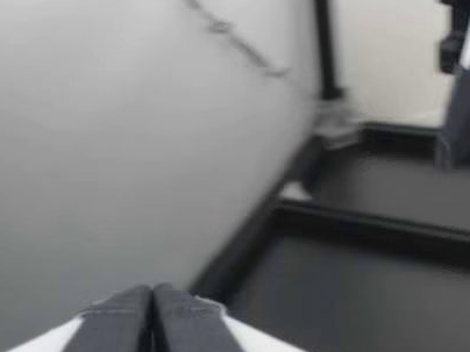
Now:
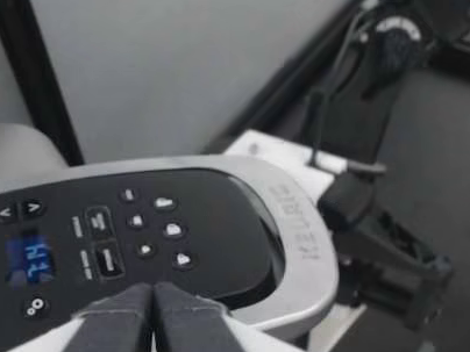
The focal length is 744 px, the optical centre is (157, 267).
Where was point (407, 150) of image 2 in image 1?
[358, 341]
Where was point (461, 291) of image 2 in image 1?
out of view
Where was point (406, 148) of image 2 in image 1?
[356, 339]
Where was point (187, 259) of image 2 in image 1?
out of view
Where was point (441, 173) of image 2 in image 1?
out of view
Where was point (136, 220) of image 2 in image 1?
out of view
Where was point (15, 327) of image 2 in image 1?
out of view
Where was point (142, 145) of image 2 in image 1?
out of view
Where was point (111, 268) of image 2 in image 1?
out of view
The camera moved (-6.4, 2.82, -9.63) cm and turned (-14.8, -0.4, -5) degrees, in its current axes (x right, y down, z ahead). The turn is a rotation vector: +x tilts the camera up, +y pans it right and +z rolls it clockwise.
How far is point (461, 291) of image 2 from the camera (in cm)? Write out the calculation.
Same point in image 1: out of view, so can't triangulate
Estimated depth ≈ 58.7 cm
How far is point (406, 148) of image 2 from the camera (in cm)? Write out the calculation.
Same point in image 1: (356, 339)
Lens distortion: small
Corrected for the turn = (356, 339) rotated by (14.8, 0.4, 5) degrees = (364, 163)
Disparity in x = 364 - 406 = -42 px
Pixels from centre = 364 - 157 = 207 px
Depth = (focal length × move right - pixels from centre × move ahead) / disparity = (744 × (-6.4) - 207 × (-9.63)) / (-42) = (-4761.6 - (-1993.41)) / (-42) = -2768.19 / (-42) = 65.9 cm
